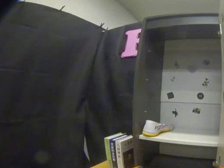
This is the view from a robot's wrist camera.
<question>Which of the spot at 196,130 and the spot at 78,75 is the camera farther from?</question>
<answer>spot at 78,75</answer>
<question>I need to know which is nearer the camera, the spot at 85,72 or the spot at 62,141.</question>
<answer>spot at 62,141</answer>
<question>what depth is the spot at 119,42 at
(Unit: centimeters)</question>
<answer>118.1</answer>
